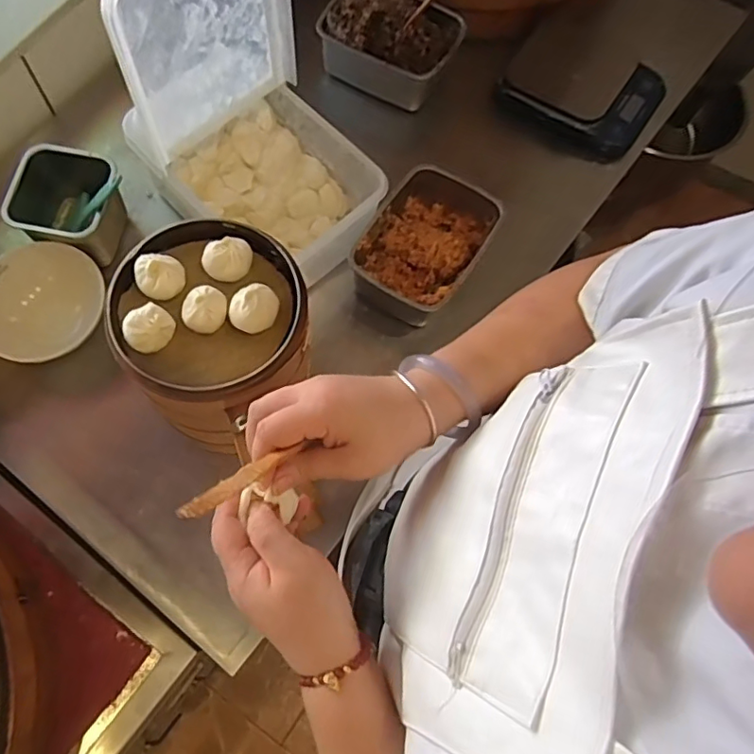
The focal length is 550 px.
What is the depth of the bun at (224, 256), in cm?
51.5
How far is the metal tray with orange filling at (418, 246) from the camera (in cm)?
68.9
